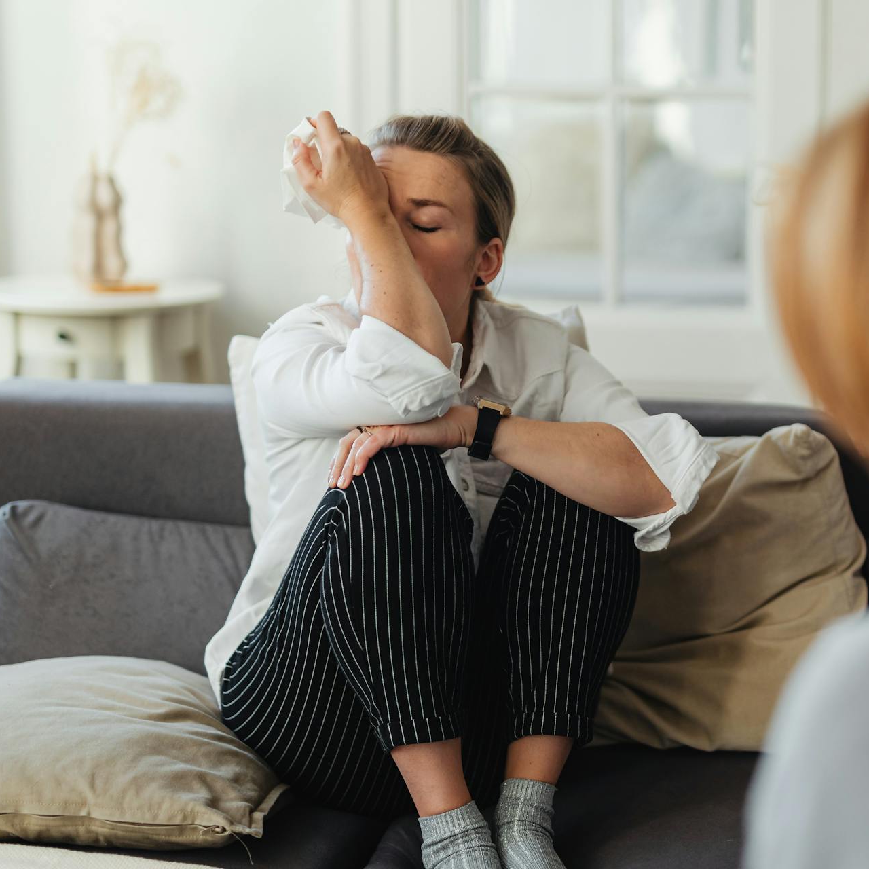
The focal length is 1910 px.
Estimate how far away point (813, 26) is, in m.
3.098
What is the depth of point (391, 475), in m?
2.032
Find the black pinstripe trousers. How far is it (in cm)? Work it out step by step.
Position in the image: (428, 631)
Endpoints: (232, 728), (631, 533)
Span in the image = sqrt((631 - 232)^2 + (728 - 533)^2) = 444 px
Actual span ≈ 48.9 cm
Distance = focal length * actual span / span in the image = 1910 * 48.9 / 444 = 210.4 cm
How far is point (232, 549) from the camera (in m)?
2.437
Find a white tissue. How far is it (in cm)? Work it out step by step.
Position in the image: (292, 182)
Endpoints: (292, 130), (313, 222)
Span in the image = sqrt((313 - 292)^2 + (222 - 130)^2) = 94 px
Actual span ≈ 10.9 cm
Distance = focal length * actual span / span in the image = 1910 * 10.9 / 94 = 221.5 cm
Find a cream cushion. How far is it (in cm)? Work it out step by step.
Position in the image: (253, 425)
Endpoints: (240, 440), (579, 310)
Span in the image = sqrt((579 - 240)^2 + (440 - 310)^2) = 363 px
Actual span ≈ 46.1 cm
Distance = focal length * actual span / span in the image = 1910 * 46.1 / 363 = 242.6 cm
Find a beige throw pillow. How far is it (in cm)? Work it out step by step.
Position in the image: (736, 595)
Endpoints: (648, 744), (828, 442)
Span in the image = sqrt((828 - 648)^2 + (744 - 442)^2) = 352 px
Actual span ≈ 43.3 cm
Distance = focal length * actual span / span in the image = 1910 * 43.3 / 352 = 235.0 cm
